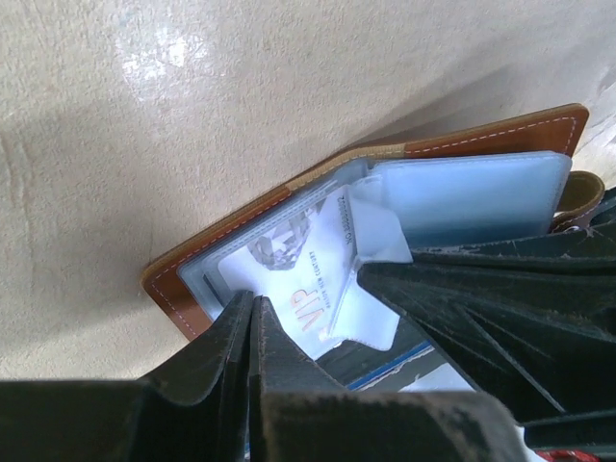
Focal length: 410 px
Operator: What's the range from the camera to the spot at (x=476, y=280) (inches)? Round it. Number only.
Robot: 5
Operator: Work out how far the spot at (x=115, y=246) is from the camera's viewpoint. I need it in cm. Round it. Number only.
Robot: 12
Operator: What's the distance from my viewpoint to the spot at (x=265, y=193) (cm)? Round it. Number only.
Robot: 14
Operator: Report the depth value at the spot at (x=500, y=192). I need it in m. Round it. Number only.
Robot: 0.14
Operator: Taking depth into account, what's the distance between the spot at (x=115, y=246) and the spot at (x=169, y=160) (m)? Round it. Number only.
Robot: 0.03
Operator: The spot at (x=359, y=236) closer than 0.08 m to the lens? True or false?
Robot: false
